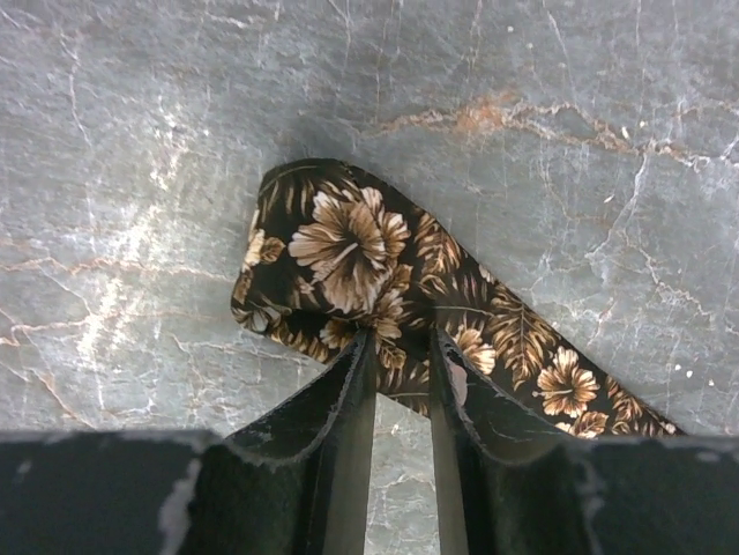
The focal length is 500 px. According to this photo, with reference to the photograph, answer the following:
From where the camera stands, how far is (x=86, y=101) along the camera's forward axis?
0.128 metres

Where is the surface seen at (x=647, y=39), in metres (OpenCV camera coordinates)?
(0.088, -0.075, 0.150)

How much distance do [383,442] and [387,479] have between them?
0.015 m

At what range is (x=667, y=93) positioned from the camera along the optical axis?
0.512 feet

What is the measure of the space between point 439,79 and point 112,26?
84 millimetres

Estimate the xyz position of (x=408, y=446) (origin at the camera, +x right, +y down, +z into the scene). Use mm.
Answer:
(14, 59, 172)

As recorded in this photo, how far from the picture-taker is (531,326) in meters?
0.165

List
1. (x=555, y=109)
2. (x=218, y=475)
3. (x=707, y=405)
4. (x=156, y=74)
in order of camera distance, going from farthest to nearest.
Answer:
1. (x=707, y=405)
2. (x=555, y=109)
3. (x=156, y=74)
4. (x=218, y=475)

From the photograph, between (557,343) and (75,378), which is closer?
(75,378)

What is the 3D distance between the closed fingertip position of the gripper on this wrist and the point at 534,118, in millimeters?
79

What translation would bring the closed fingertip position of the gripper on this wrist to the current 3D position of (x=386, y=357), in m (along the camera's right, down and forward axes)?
(-0.004, 0.005, 0.002)

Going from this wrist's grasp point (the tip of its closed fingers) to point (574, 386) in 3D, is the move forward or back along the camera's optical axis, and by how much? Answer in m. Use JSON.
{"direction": "forward", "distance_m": 0.022}

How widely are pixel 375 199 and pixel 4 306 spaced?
0.332 ft

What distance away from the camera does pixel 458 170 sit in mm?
150

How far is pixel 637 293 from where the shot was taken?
0.174 m

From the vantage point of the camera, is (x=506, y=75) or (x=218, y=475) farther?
(x=506, y=75)

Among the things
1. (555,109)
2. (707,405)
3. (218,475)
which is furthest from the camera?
(707,405)

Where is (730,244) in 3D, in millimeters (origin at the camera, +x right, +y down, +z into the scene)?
(136, -12, 177)

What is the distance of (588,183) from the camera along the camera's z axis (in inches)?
6.27

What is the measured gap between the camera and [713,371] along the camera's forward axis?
192mm

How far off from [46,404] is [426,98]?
137 millimetres

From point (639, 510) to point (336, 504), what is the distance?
0.151ft

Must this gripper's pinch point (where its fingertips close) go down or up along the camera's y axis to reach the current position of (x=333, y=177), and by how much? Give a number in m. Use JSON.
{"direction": "up", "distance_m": 0.045}

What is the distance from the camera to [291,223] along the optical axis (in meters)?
0.127

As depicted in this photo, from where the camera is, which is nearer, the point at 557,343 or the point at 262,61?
the point at 262,61

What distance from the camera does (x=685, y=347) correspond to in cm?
18.6

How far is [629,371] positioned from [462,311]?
0.081 m
